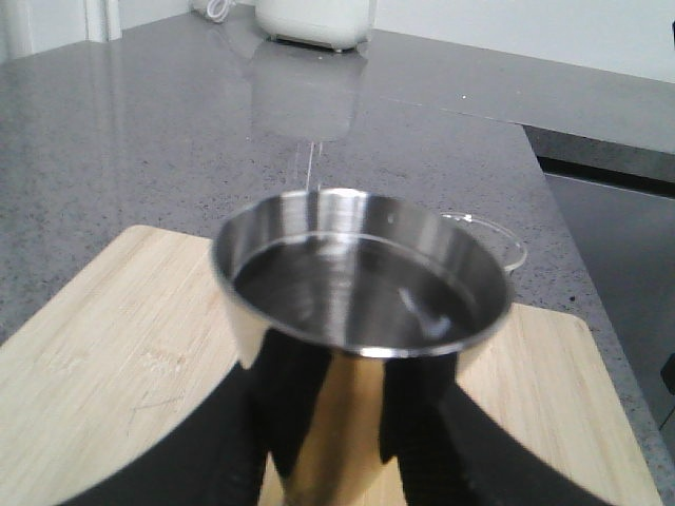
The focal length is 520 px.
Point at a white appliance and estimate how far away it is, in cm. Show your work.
Position in the image: (316, 18)
Edges: (258, 26), (371, 26)
Size in pixels = 371 − 258 = 113 px
True size ≈ 20.1 cm
Distance = focal length × true size / size in pixels = 520 × 20.1 / 113 = 92.5 cm
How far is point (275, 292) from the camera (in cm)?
10.5
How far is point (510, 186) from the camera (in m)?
0.516
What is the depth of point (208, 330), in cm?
25.2
